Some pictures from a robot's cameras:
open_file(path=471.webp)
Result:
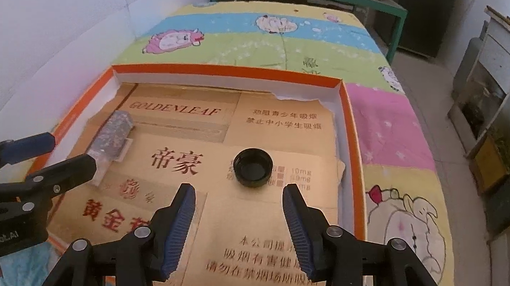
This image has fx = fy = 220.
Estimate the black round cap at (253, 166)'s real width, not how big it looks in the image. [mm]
Approx. 31 mm

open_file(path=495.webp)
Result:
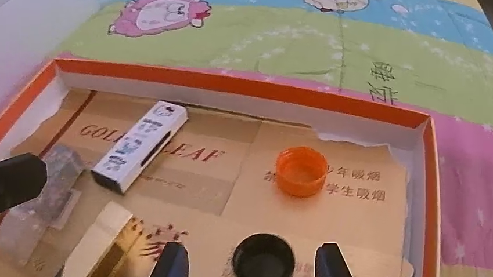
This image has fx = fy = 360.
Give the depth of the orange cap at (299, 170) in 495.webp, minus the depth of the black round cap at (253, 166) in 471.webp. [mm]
41 mm

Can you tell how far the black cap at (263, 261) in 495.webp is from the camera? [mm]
Approx. 170 mm

